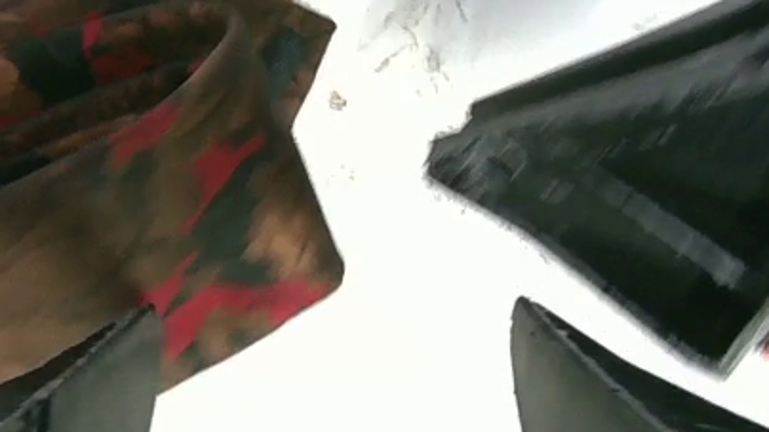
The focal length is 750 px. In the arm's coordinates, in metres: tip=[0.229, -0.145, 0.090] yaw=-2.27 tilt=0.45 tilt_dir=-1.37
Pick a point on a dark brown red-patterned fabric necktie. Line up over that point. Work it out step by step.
Dark brown red-patterned fabric necktie: at (54, 124)
Where the gripper would land: (311, 273)
Offset right in the image ≈ -0.049 m
Offset up in the image ≈ 0.028 m
Image right, in the arm's axes = (cos(yaw), sin(yaw)) = (cos(-2.27), sin(-2.27)) = (-0.644, -0.765)
Image up, in the arm's axes = (-sin(yaw), cos(yaw)) = (0.765, -0.644)
Move = offset right · image right + offset up · image up = -0.049 · (-0.644, -0.765) + 0.028 · (0.765, -0.644) = (0.053, 0.019) m
Target = tip + move = (0.229, -0.145) + (0.053, 0.019) = (0.282, -0.126) m
Distance to move = √(0.053² + 0.019²) = 0.056 m
Lined up before the move (within 0.02 m)? 0.056 ≥ 0.02, so no
